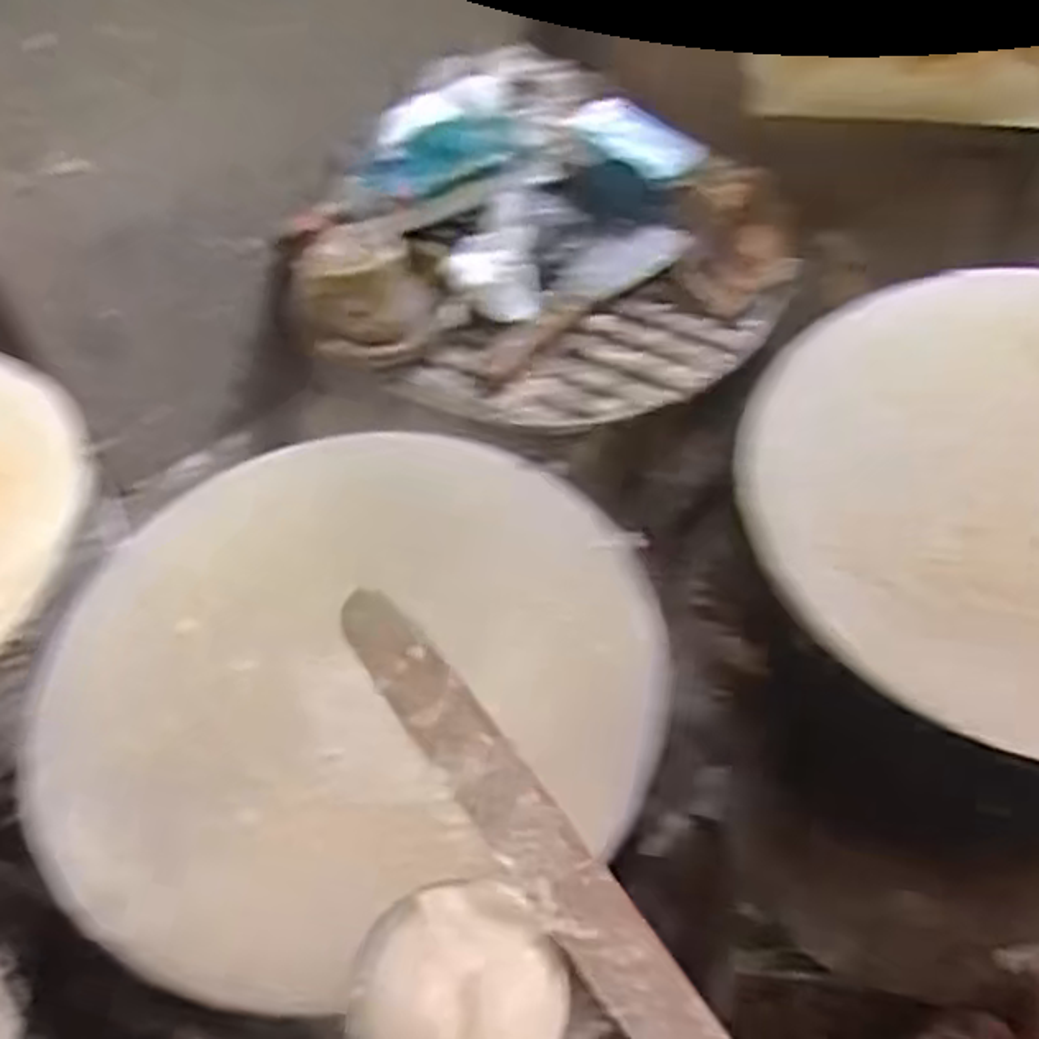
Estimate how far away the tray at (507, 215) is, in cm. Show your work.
Opposite edges: (376, 120), (760, 345)
Physical size ≈ 36.6 cm
Size in pixels = √((760 − 376)² + (345 − 120)²) = 445 px
Focal length ≈ 1100 px
Distance from the camera = focal length × physical size ÷ size in pixels = 1100 × 36.6 ÷ 445 = 90.5 cm
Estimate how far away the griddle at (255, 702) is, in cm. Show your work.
Opposite edges: (24, 722), (666, 722)
Physical size ≈ 37.5 cm
Size in pixels = 666 − 24 = 642 px
Distance from the camera = focal length × physical size ÷ size in pixels = 1100 × 37.5 ÷ 642 = 64.3 cm
